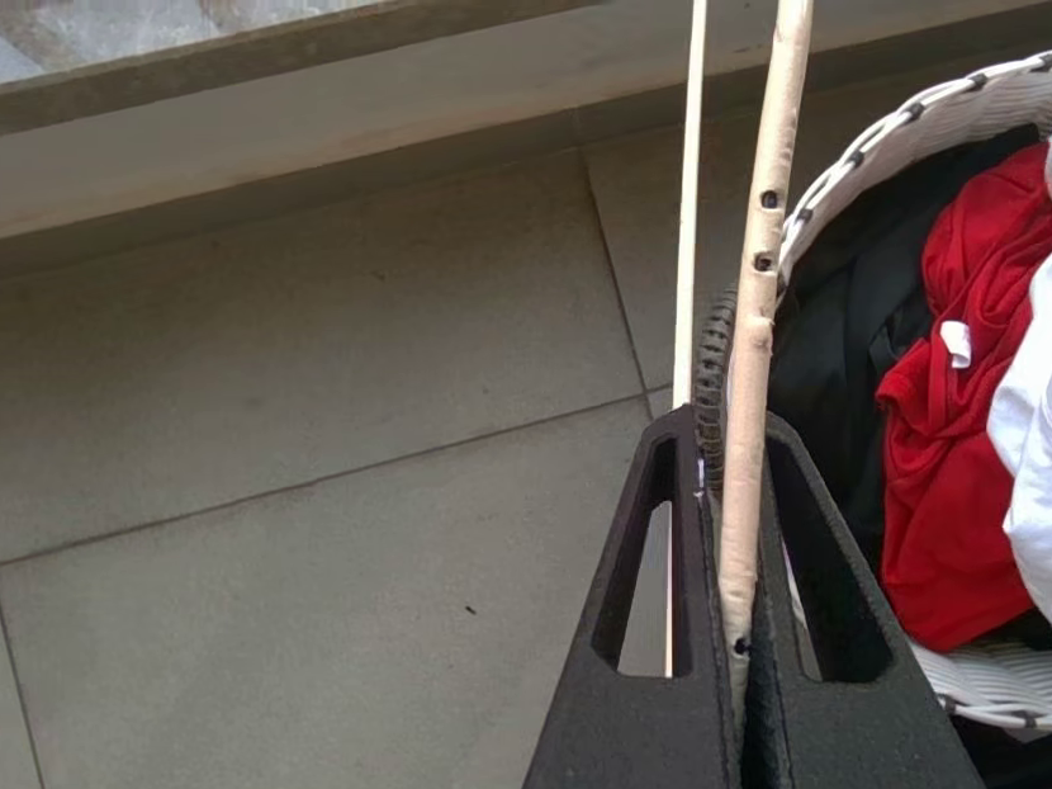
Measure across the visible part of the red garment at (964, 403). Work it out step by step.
Physical size ≈ 29.2 cm
Opposite edges: (938, 648), (989, 170)
Size in the image = √((989 − 938)² + (648 − 170)²) = 481 px
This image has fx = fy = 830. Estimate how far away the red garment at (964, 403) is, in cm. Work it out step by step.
Depth = focal length × physical size / size in the image = 830 × 29.2 / 481 = 50.4 cm
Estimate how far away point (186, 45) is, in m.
0.513
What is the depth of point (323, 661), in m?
0.778
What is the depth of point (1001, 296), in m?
0.454
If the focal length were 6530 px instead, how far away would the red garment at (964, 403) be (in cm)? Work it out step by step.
Depth = focal length × physical size / size in the image = 6530 × 29.2 / 481 = 396.4 cm
